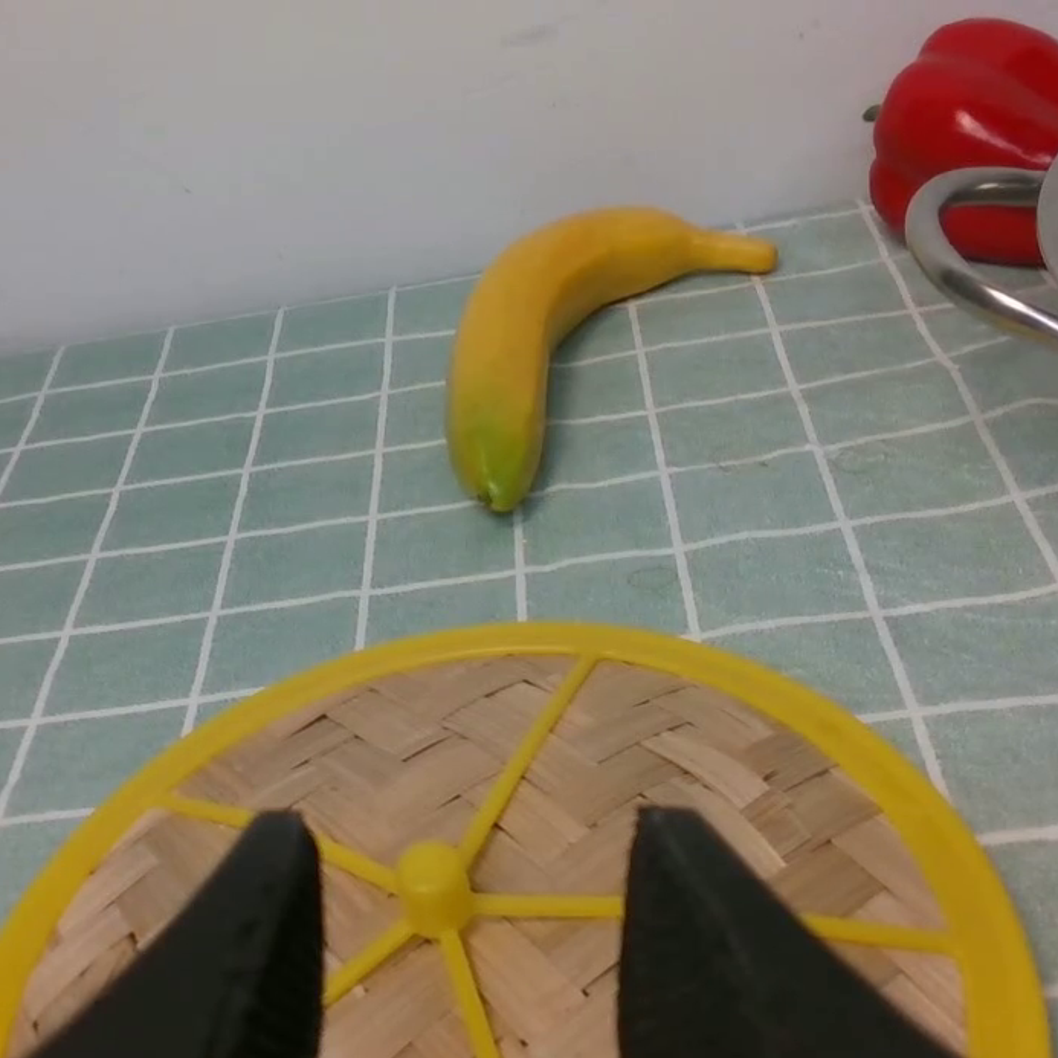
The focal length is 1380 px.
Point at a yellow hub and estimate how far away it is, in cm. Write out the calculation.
Location: (432, 872)
Endpoints: (422, 842), (446, 932)
Apparent size = √((446 − 422)² + (932 − 842)²) = 93 px
True size ≈ 1.9 cm
Depth = focal length × true size / apparent size = 1380 × 1.9 / 93 = 28.2 cm
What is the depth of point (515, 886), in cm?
29.6
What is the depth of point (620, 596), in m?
0.40
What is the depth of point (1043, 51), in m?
0.47
